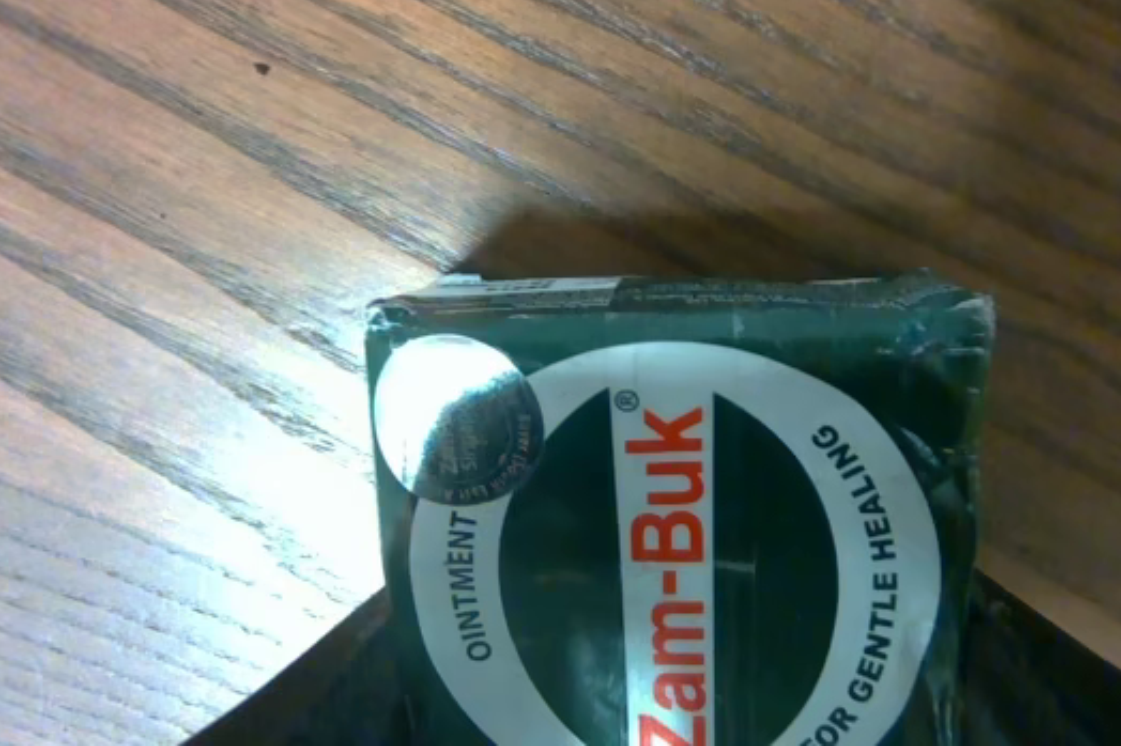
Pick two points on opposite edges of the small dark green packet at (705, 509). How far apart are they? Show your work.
Real span ≈ 5.8 cm
Endpoints: (379, 509), (974, 509)
Span in pixels = 974 - 379 = 595 px
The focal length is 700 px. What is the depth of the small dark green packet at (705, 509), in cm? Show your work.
Depth = focal length × real span / span in pixels = 700 × 5.8 / 595 = 6.8 cm
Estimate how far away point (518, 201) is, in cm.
8.8
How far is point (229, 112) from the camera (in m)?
0.087
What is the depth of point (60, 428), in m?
0.099
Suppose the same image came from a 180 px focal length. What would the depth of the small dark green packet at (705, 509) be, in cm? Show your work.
Depth = focal length × real span / span in pixels = 180 × 5.8 / 595 = 1.8 cm
